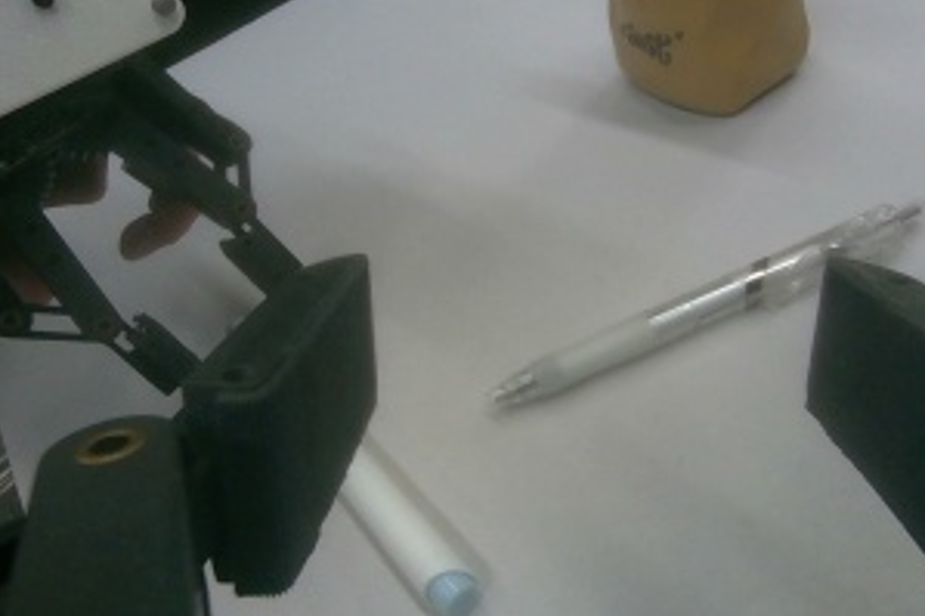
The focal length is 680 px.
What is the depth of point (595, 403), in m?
0.199
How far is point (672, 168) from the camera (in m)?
0.269
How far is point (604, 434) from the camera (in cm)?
19.1
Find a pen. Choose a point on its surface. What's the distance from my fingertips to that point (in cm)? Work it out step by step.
Where the fingertips would meet: pixel (584, 290), depth ≈ 11.2 cm
Pen: pixel (784, 273), depth ≈ 20.7 cm
Forward = object depth - fingertip depth = 20.7 - 11.2 = 9.5 cm
Right of the fingertips ≈ 6.9 cm
Down from the fingertips ≈ 0.1 cm
Straight-line distance = sqrt(forward^2 + right^2 + down^2) = sqrt(9.5^2 + 6.9^2 + 0.1^2) = 11.7 cm
